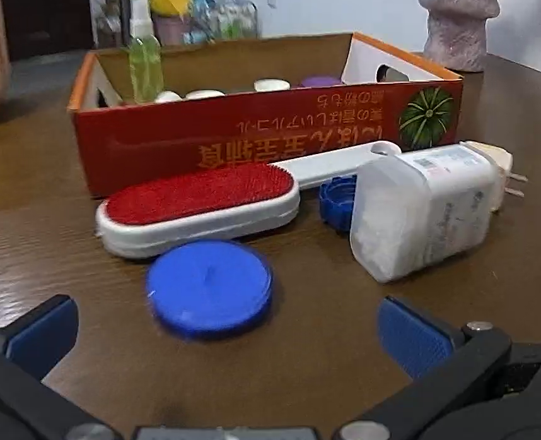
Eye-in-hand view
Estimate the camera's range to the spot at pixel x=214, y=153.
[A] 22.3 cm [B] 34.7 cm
B
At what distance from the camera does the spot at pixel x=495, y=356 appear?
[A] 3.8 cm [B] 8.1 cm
B
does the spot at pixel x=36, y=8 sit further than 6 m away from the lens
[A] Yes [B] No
B
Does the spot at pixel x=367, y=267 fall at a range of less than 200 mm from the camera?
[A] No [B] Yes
A
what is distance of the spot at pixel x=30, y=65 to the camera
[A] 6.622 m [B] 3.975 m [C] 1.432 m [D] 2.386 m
B
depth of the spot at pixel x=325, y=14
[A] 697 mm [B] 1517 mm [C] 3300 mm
B
